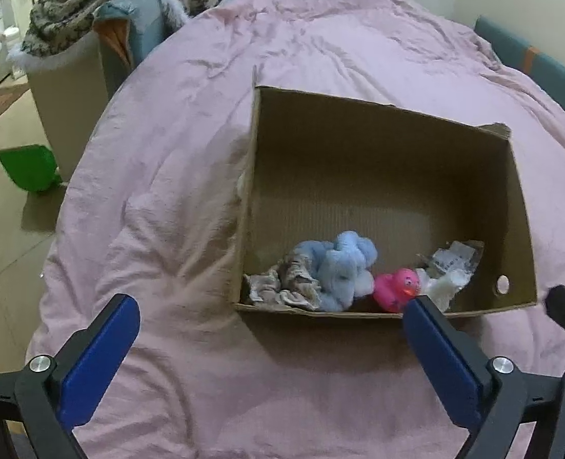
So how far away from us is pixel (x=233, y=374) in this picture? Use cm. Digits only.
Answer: 23.8
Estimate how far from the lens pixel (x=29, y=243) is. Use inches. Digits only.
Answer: 32.1
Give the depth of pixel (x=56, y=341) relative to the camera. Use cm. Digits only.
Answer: 24.1
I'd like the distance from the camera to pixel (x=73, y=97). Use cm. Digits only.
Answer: 62.6
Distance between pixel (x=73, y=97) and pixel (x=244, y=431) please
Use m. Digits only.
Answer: 0.818
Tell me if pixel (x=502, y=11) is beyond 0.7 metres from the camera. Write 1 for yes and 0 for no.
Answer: 1
